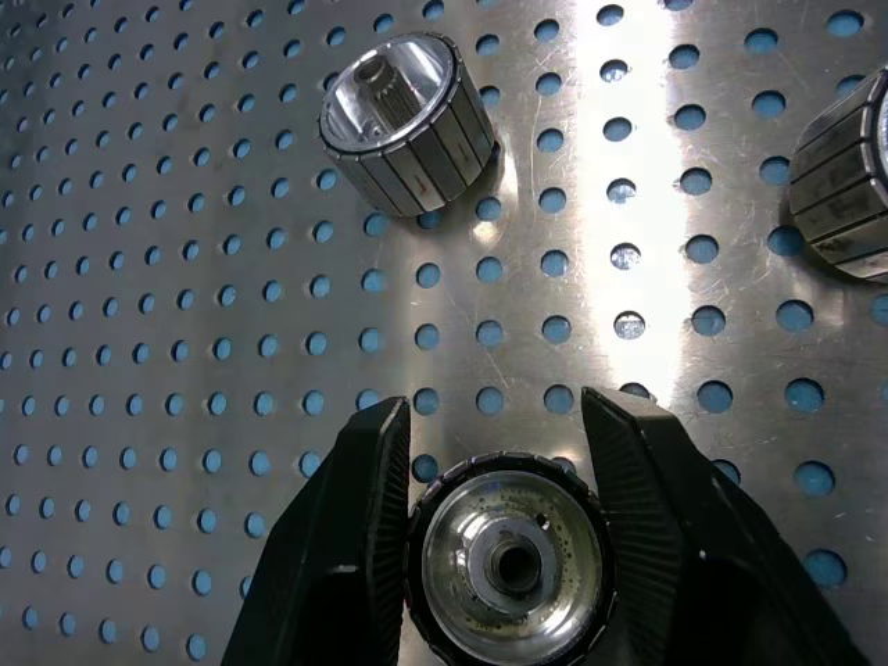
[request] Judging by the image, how wide do you think the shiny silver ribbed roller at [405, 124] is (inches)?
[reply] 1.5 inches.
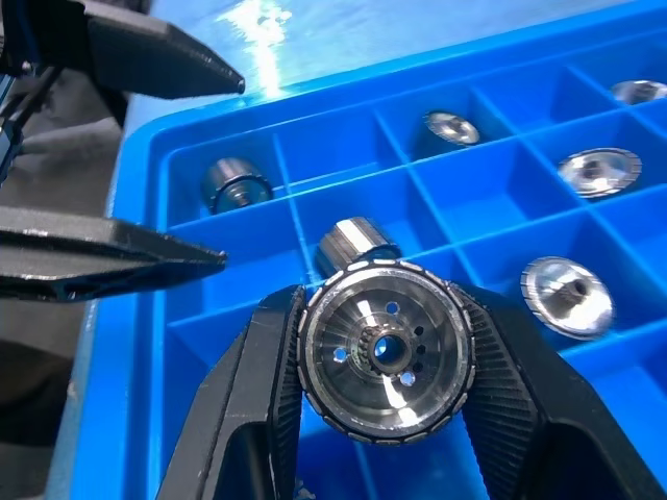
[request] Judging by the image, how wide do you think the metal roller at [388, 349] is (inches)?
[reply] 1.3 inches.
